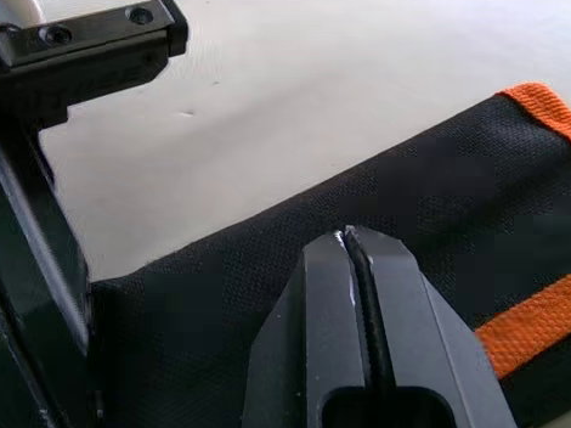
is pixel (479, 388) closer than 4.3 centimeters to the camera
no
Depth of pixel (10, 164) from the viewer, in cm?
10.5 centimeters
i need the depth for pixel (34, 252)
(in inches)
3.8 inches
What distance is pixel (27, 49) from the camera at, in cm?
11.1 centimeters
